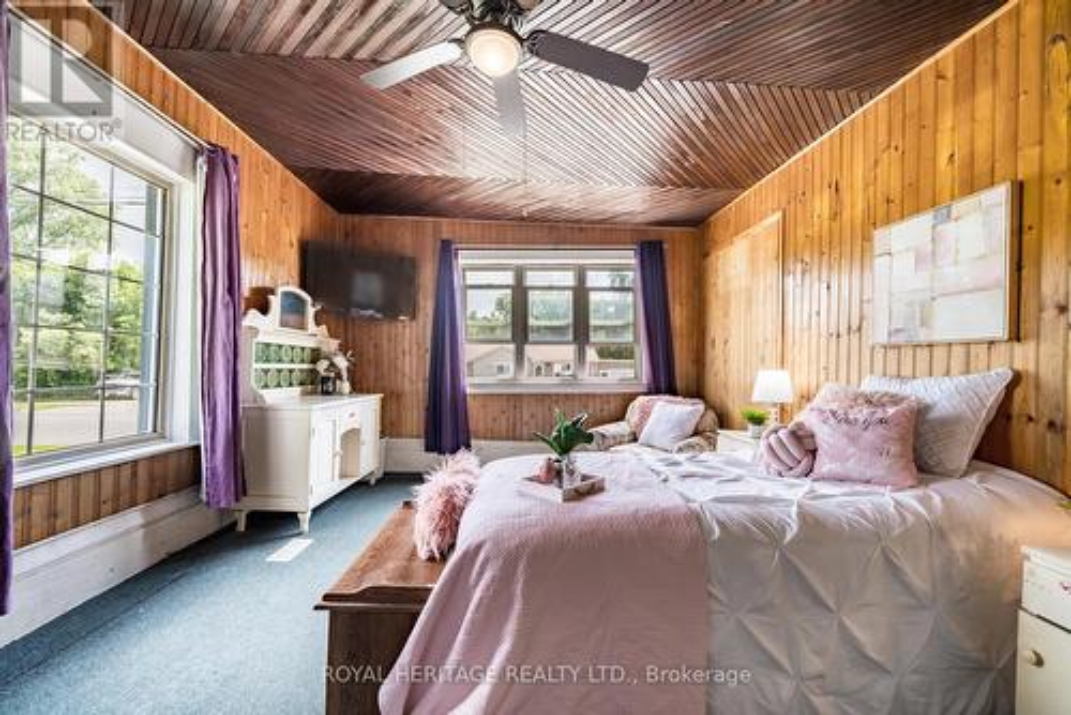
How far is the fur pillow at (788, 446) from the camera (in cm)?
203.5
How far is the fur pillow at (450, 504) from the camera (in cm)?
166.9
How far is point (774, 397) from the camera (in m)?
3.131
